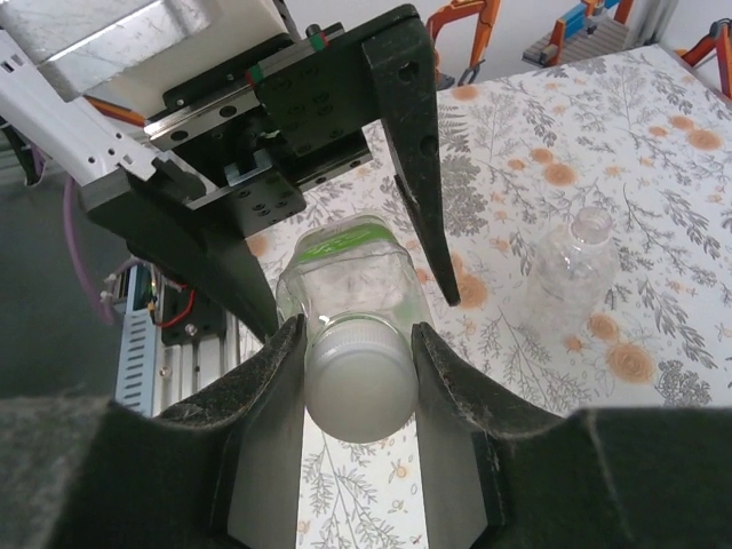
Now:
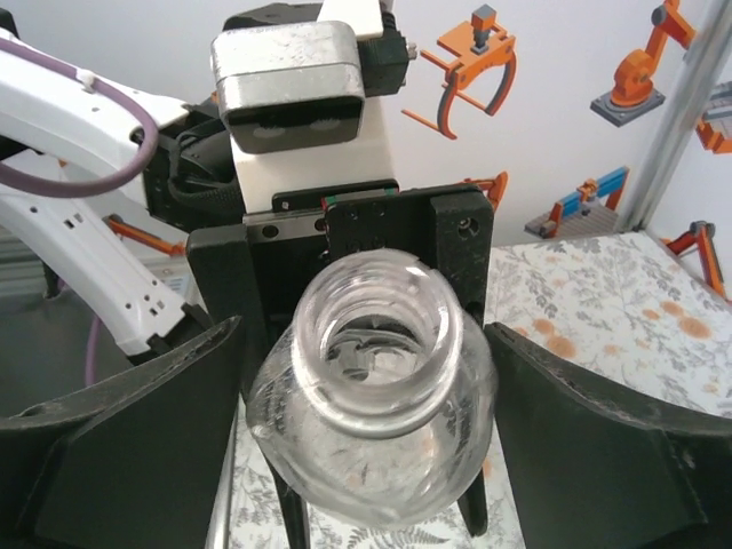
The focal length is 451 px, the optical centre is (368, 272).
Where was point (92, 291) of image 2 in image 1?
[50, 147]
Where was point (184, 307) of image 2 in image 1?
[155, 162]
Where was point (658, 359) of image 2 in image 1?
[662, 176]
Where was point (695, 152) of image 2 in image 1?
out of view
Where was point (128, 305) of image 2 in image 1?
[91, 159]
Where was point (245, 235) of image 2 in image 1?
moved
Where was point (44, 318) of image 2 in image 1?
[30, 205]
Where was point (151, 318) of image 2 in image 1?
hidden
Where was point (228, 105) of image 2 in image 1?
out of view
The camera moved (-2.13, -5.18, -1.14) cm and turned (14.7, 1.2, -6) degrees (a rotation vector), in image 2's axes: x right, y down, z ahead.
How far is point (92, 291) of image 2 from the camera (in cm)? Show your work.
In image 1: (50, 147)
Lens distortion: small
Corrected for the turn = (50, 147) rotated by (-14.7, -1.2, 6) degrees = (59, 233)
Disparity in y = 233 − 291 = -58 px
Pixels from centre = 233 − 272 = -39 px
Depth = (focal length × move down − pixels from centre × move ahead) / disparity = (451 × (-5.18) − (-39) × (-1.14)) / (-58) = (-2336.18 − 44.46) / (-58) = -2380.64 / (-58) = 41.0 cm
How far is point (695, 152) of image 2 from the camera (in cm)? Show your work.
In image 1: out of view, so can't triangulate
Depth by eye ≈ 72.8 cm
